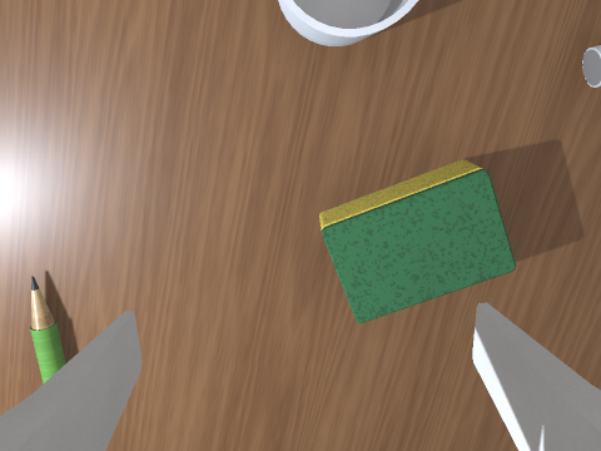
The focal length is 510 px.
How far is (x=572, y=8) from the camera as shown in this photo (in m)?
0.28

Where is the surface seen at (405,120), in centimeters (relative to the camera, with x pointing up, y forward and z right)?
(5.9, 29.2, 5.9)

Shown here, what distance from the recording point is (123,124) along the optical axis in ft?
0.95

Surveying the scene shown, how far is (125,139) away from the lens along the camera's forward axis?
11.56 inches

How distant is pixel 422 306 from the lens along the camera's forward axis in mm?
325

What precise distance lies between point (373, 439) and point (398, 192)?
7.06 inches

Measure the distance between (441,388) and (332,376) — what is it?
0.07m

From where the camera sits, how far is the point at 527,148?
296 millimetres

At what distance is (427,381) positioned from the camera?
340mm

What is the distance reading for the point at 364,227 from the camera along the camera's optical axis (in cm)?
27.0

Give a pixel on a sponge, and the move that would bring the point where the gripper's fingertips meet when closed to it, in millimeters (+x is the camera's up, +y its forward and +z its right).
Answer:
[417,239], offset (22, 135, 61)

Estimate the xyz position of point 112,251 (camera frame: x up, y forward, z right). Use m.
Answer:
(-0.016, 0.313, -0.116)

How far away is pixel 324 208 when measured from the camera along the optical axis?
1.004ft

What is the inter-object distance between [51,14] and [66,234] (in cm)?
12.6

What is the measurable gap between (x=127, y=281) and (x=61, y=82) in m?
0.12

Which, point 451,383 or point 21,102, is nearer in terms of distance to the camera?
point 21,102

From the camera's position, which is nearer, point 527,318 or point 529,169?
point 529,169

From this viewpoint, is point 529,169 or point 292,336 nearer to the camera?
point 529,169

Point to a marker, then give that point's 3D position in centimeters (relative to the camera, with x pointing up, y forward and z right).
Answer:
(45, 335), at (-6.8, 31.3, -15.8)
